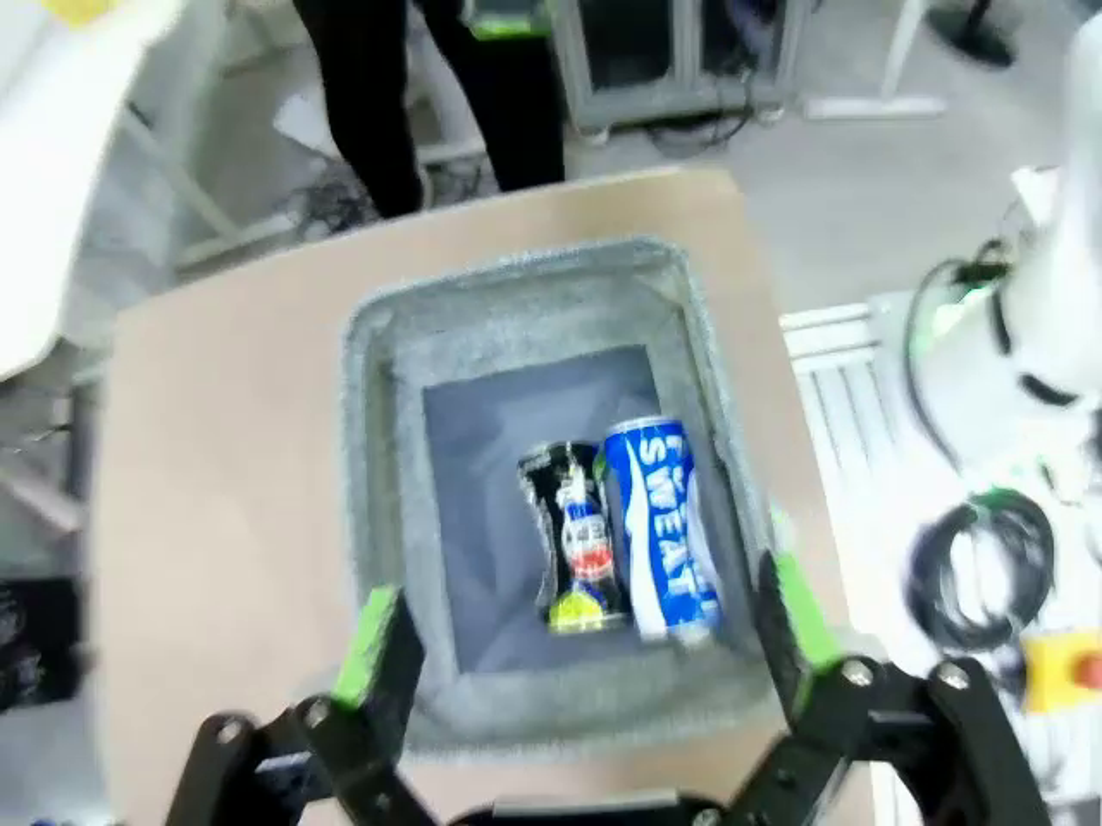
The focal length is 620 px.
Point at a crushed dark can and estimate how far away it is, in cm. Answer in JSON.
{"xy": [579, 597], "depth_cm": 33.5}
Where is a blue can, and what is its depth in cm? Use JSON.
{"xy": [648, 456], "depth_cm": 35.7}
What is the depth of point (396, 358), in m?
0.427
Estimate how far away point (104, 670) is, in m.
0.412
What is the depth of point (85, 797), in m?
1.128
